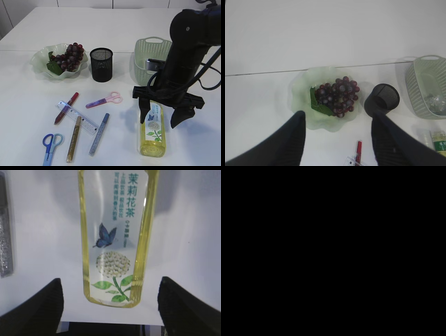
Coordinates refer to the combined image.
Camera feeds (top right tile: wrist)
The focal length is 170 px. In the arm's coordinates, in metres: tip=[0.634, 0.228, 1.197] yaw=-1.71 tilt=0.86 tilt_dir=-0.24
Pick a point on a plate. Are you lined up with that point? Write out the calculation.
Plate: at (297, 104)
Where the gripper would land, going straight down: (319, 156)
Error right in the image ≈ -0.076 m
Error up in the image ≈ 0.141 m
Image right, in the arm's axes = (cos(yaw), sin(yaw)) = (cos(-1.71), sin(-1.71)) = (-0.139, -0.990)
Image up, in the arm's axes = (-sin(yaw), cos(yaw)) = (0.990, -0.139)
Move = error right × image right + error up × image up = -0.076 × (-0.139, -0.990) + 0.141 × (0.990, -0.139) = (0.150, 0.056) m
Goal = tip + move = (0.634, 0.228) + (0.150, 0.056) = (0.784, 0.284) m
Distance to move = √(0.150² + 0.056²) = 0.160 m
Lined up (within 0.02 m)? 0.160 ≥ 0.02, so no
